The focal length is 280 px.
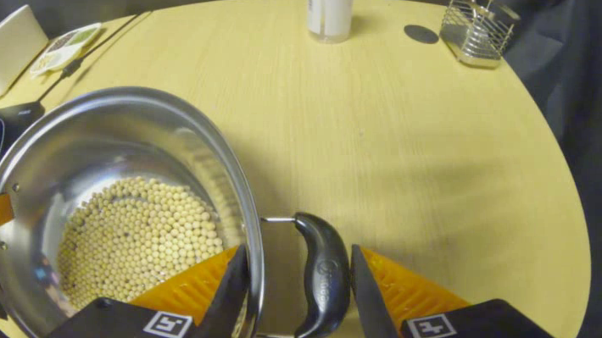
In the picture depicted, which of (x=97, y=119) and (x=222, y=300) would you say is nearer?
(x=222, y=300)

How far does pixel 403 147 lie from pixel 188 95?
9.39 inches

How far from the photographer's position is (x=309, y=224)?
14.8 centimetres

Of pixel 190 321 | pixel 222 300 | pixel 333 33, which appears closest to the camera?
pixel 190 321

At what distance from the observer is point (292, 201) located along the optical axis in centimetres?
21.7

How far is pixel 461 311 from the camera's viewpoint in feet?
0.234

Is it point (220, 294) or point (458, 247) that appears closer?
point (220, 294)

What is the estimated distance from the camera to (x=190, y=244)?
7.72 inches

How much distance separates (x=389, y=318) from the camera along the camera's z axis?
8.3 cm

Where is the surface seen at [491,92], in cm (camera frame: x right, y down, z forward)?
(24.5, -10.3, 27.3)

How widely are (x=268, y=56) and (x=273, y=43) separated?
33 millimetres

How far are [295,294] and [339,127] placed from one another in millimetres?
170

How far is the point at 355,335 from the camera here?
0.159 meters

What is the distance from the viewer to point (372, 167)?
22.9cm

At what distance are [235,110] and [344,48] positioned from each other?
0.558 feet

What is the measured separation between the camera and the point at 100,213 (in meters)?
0.207

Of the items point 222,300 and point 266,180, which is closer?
point 222,300

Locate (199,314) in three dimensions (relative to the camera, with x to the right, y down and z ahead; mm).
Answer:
(-38, 64, 85)

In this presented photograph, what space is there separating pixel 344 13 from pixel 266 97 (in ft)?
0.535

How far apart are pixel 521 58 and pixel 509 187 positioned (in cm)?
46.1

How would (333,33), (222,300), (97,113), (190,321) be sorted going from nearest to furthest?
(190,321)
(222,300)
(97,113)
(333,33)

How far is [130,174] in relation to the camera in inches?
8.70

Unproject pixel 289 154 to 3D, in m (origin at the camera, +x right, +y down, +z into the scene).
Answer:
(-0.010, -0.014, 0.238)
